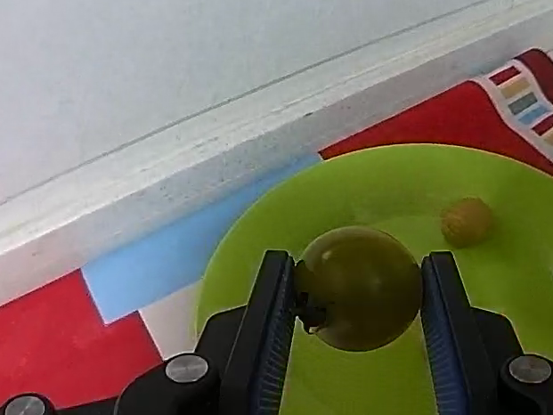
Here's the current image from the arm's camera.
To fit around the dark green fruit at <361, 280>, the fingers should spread 2.5 centimetres.
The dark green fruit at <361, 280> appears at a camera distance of 10.9 centimetres.
